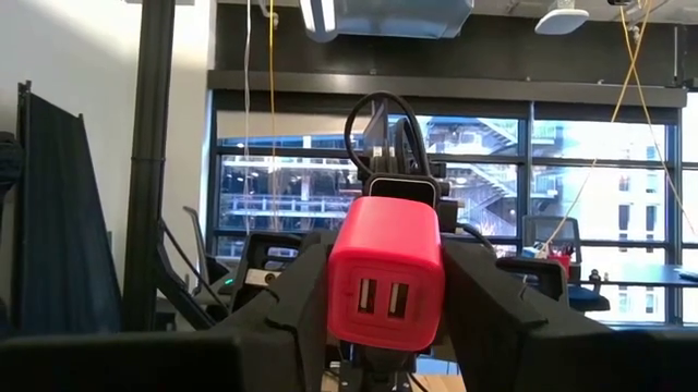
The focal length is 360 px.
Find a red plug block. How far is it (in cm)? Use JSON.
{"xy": [386, 277], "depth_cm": 8.6}
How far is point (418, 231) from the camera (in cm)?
9.6
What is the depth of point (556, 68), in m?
3.33
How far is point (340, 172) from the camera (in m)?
3.38
